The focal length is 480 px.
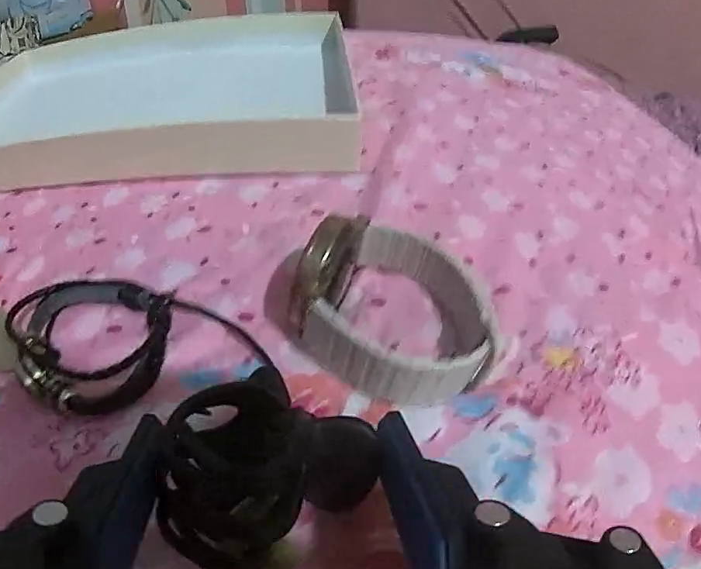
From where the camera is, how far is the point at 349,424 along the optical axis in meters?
0.111

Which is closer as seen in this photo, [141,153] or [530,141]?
[141,153]

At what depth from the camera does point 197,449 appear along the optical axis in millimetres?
93

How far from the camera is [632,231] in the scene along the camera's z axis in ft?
0.735

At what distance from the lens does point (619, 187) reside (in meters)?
0.254

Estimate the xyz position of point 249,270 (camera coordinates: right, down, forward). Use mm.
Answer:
(-41, -6, 191)

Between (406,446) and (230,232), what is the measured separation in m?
0.141

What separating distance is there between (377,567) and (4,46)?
0.869 meters

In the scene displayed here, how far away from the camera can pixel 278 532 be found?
0.313 ft

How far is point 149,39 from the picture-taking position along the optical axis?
1.262 ft

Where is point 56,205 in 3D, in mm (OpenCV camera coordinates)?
(-159, -45, 225)

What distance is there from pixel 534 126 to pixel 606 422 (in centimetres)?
21.8

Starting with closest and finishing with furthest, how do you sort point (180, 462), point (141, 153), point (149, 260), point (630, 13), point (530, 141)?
point (180, 462) → point (149, 260) → point (141, 153) → point (530, 141) → point (630, 13)

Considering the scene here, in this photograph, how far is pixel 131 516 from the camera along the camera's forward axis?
75mm

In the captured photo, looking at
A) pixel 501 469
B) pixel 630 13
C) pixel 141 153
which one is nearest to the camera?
pixel 501 469

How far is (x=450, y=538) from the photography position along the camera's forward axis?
0.229ft

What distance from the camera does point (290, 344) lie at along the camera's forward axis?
16.5 centimetres

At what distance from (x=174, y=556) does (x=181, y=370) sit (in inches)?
2.57

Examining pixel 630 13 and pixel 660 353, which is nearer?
pixel 660 353

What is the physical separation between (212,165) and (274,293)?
9.5 cm

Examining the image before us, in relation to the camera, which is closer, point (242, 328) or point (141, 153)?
point (242, 328)

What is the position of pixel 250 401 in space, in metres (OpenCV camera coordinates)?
(-0.023, 0.028, 0.110)

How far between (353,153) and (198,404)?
0.540 feet
